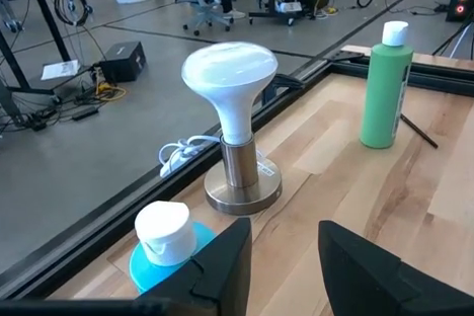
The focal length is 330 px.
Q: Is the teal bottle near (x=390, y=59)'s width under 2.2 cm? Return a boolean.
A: False
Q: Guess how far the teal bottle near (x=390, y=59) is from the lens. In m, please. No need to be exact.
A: About 0.39 m from the camera.
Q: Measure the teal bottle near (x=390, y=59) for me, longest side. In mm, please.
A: It's about 164 mm long.
